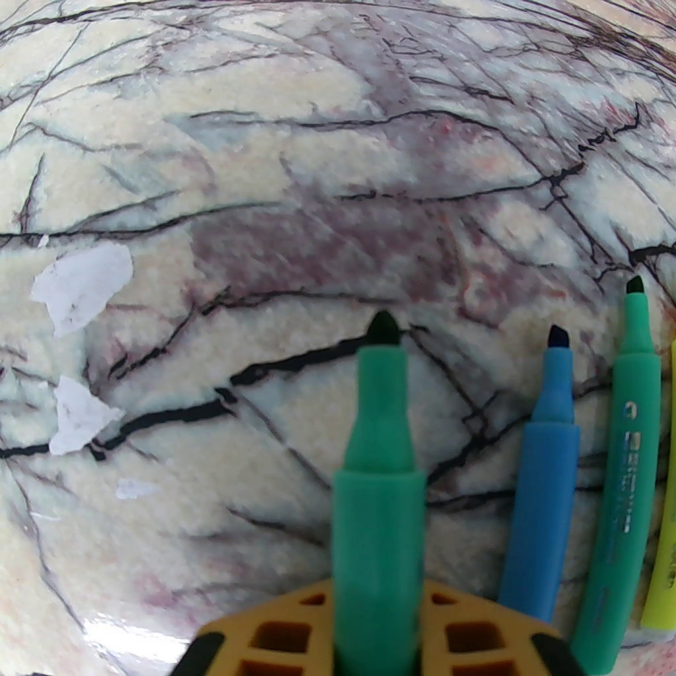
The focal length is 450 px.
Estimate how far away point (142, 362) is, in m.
0.10
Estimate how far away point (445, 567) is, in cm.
9.9
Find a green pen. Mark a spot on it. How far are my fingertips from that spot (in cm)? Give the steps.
Where the fingertips would meet: at (390, 562), depth ≈ 9.0 cm
Green pen: at (379, 486), depth ≈ 6.2 cm
Forward = object depth − fingertip depth = 6.2 − 9.0 = -2.8 cm
Right of the fingertips ≈ -0.2 cm
Down from the fingertips ≈ -2.8 cm
Straight-line distance = √(forward² + right² + down²) = √((-2.8)² + (-0.2)² + (-2.8)²) = 4.0 cm
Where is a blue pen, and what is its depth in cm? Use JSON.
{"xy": [550, 438], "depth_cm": 9.8}
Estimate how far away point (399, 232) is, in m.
0.12
